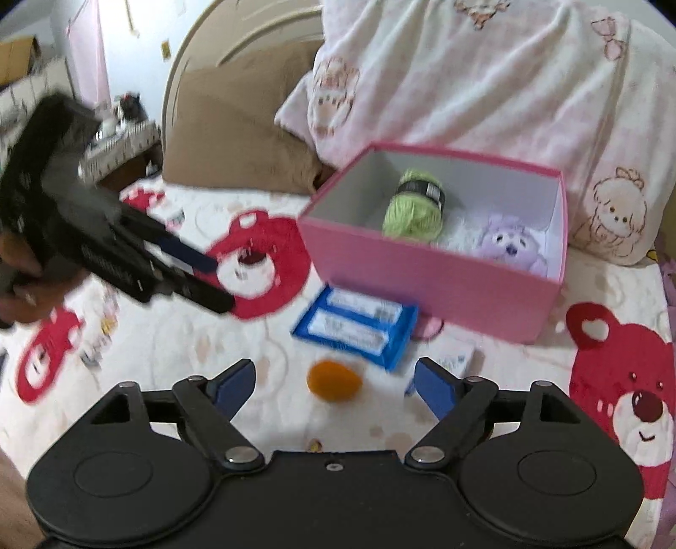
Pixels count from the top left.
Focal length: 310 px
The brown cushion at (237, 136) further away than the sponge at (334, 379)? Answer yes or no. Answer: yes
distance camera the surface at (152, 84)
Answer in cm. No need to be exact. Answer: approx. 102 centimetres
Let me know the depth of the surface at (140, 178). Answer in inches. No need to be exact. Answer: approx. 49 inches
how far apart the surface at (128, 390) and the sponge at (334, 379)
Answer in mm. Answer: approx. 227 millimetres
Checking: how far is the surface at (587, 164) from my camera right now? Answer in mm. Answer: approx. 283 millimetres
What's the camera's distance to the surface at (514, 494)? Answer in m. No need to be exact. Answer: approx. 0.04 metres
